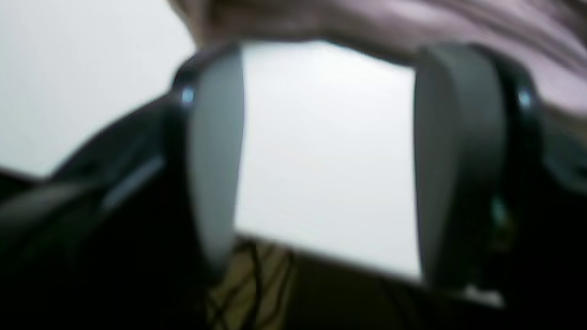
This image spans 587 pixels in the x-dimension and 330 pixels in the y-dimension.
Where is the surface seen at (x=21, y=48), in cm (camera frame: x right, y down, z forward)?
(-10.4, -4.5, 22.8)

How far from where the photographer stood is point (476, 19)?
0.670 feet

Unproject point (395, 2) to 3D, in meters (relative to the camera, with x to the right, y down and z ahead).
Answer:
(0.038, -0.060, 0.207)

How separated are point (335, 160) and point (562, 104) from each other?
0.262ft

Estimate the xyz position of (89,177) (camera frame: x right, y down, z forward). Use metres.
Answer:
(-0.028, 0.001, 0.082)

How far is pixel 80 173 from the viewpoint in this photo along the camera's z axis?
0.084 metres

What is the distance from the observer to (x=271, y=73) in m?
0.216

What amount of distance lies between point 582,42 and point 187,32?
146 mm

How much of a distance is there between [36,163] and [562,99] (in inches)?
7.31

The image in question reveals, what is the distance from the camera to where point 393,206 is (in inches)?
7.81

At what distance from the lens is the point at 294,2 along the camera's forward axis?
21.6 cm

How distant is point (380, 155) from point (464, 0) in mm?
64

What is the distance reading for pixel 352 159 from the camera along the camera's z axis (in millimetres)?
204

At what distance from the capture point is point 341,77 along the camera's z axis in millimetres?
213

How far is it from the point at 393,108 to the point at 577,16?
0.239 ft

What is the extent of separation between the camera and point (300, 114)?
0.691 feet

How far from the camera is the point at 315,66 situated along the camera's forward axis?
8.46 inches
